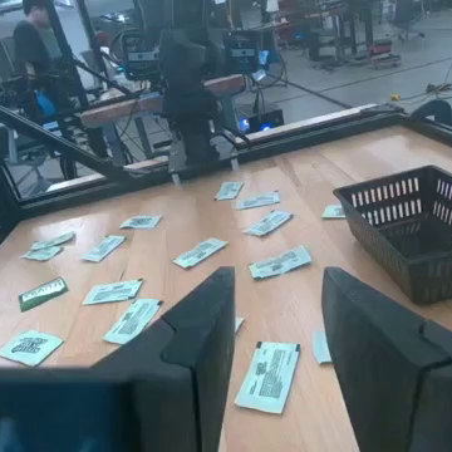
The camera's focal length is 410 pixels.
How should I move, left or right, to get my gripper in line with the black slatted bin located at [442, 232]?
right
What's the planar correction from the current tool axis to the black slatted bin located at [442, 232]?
right: 192 mm, down: 94 mm
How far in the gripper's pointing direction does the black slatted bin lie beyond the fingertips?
approx. 282 mm
